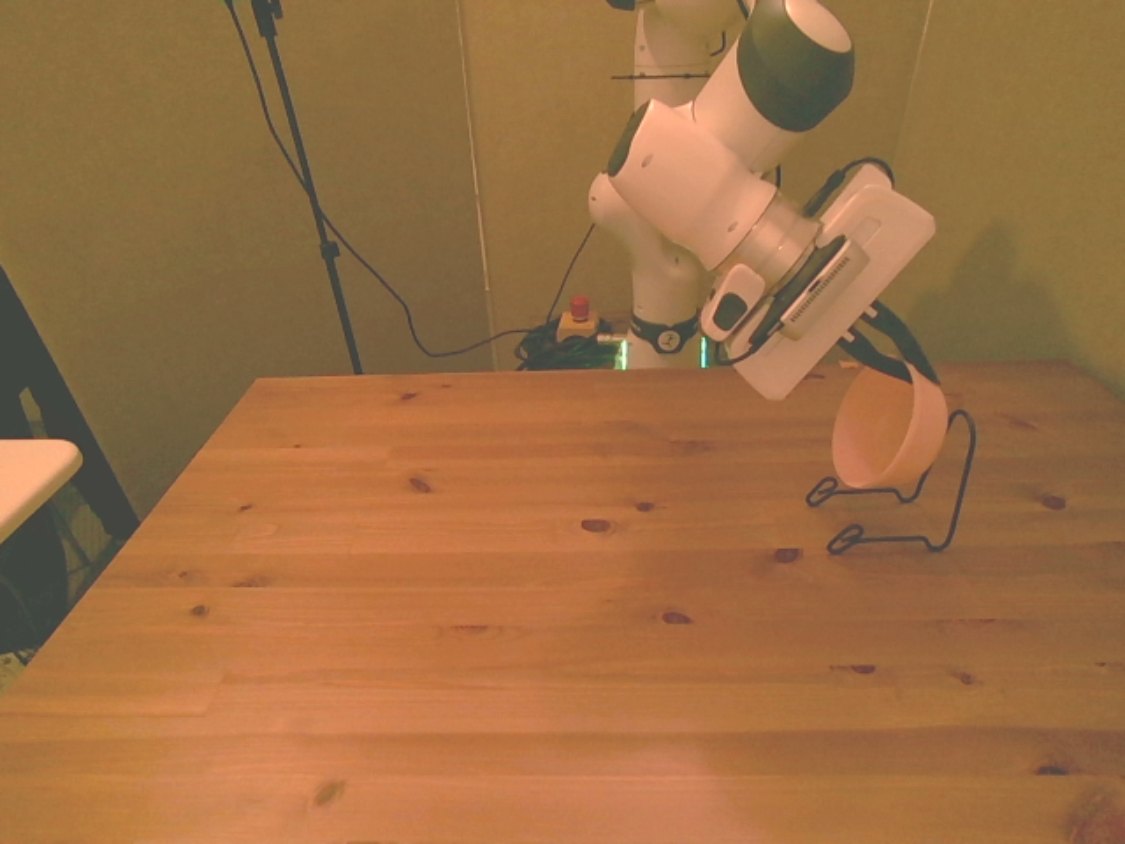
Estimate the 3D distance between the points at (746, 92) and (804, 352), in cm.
21.9
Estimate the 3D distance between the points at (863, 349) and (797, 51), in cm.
24.7
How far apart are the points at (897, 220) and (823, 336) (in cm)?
10.8
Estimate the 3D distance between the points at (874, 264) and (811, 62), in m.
0.167
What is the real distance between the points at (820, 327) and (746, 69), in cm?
21.8
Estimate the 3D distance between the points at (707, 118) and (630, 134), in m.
0.081
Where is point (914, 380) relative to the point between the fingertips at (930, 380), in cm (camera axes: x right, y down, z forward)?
-1.9, 0.1, -0.9
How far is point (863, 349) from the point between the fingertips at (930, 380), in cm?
7.1
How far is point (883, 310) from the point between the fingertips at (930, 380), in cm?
8.3
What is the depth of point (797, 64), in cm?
52.6
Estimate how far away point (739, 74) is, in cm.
55.8
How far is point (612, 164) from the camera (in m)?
0.586
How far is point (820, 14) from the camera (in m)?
0.534
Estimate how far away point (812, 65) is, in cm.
52.6
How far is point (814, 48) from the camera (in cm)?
52.3
